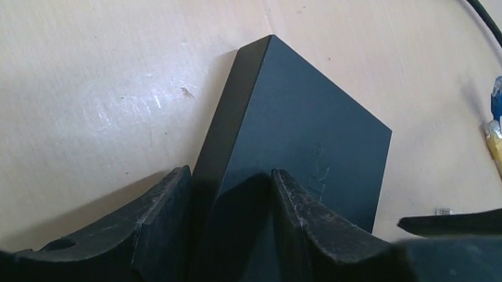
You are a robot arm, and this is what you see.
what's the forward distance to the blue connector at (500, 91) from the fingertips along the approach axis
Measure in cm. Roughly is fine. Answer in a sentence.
The blue connector at (500, 91) lies ahead of the gripper tips, along the gripper axis, by 16 centimeters.
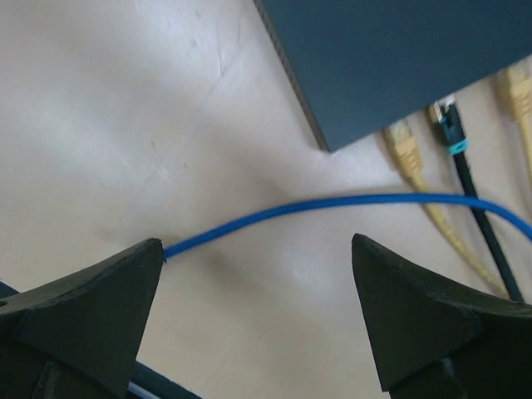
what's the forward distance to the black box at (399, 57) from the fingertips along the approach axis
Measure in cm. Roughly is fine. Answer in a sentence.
The black box at (399, 57) lies ahead of the gripper tips, along the gripper axis, by 9 centimeters.
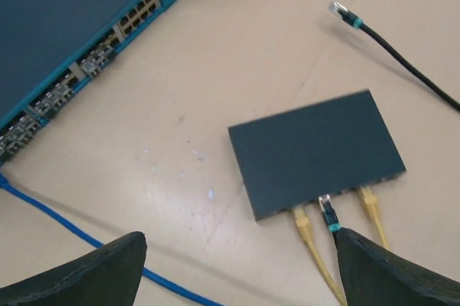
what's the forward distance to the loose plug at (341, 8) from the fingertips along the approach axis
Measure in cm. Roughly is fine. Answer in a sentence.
The loose plug at (341, 8) lies ahead of the gripper tips, along the gripper axis, by 33 centimeters.
